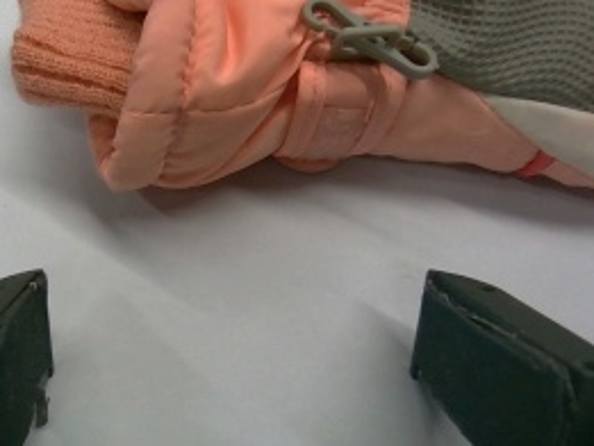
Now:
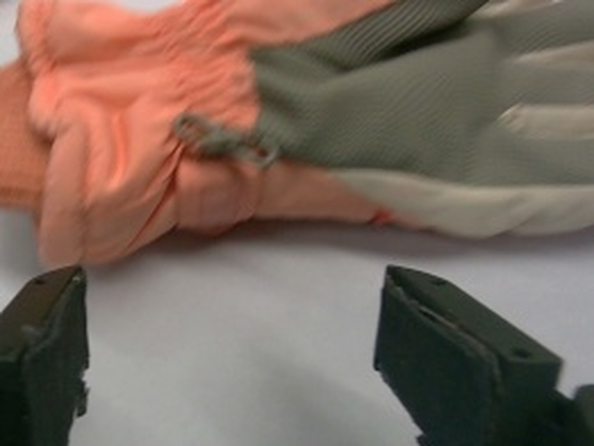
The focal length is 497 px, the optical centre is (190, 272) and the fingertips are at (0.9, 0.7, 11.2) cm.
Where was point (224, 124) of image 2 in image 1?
[368, 17]
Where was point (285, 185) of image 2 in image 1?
[429, 110]
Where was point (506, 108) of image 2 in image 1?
out of view
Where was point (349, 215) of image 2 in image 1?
[492, 160]
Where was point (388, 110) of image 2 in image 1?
[581, 23]
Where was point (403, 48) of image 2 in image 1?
out of view
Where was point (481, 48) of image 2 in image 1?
out of view
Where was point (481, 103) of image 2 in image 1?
out of view
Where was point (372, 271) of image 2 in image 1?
[502, 237]
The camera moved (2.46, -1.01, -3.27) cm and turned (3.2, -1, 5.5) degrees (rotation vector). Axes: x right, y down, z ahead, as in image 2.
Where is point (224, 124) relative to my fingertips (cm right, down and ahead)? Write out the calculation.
Match in image 1: (368, 17)
Lens distortion: small
With the camera's turn undone = (368, 17) rotated by (-3.2, 1, -5.5) degrees = (349, 34)
Shift in x = 349 - 224 = 125 px
Pixels from centre = 349 - 190 = 159 px
Depth = (focal length · move right - pixels from centre · move ahead) / shift = (497 · 2.46 - 159 · (-3.27)) / 125 = (1222.62 - (-519.93)) / 125 = 1742.55 / 125 = 13.9 cm
Right of the camera = (x - centre x) · depth / focal length = (224 - 190) · 13.9 / 497 = 1.0 cm
Down from the camera = (y - centre y) · depth / focal length = (124 - 272) · 13.9 / 497 = -4.1 cm
Offset = (right, down, depth) - fingertips = (1.0, -4.1, 13.9) - (0.9, 0.7, 11.2) = (0.1, -4.8, 2.7) cm
If I closed now, would that point be between the fingertips? no
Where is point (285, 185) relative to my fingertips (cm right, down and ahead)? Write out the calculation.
Match in image 1: (429, 110)
Lens distortion: small
With the camera's turn undone = (429, 110) rotated by (-3.2, 1, -5.5) degrees = (420, 117)
Shift in x = 420 - 285 = 135 px
Pixels from centre = 420 - 190 = 230 px
Depth = (focal length · move right - pixels from centre · move ahead) / shift = (497 · 2.46 - 230 · (-3.27)) / 135 = (1222.62 - (-752.1)) / 135 = 1974.72 / 135 = 14.6 cm
Right of the camera = (x - centre x) · depth / focal length = (285 - 190) · 14.6 / 497 = 2.8 cm
Down from the camera = (y - centre y) · depth / focal length = (185 - 272) · 14.6 / 497 = -2.6 cm
Offset = (right, down, depth) - fingertips = (2.8, -2.6, 14.6) - (0.9, 0.7, 11.2) = (1.9, -3.3, 3.4) cm
If I closed now, would that point be between the fingertips? no
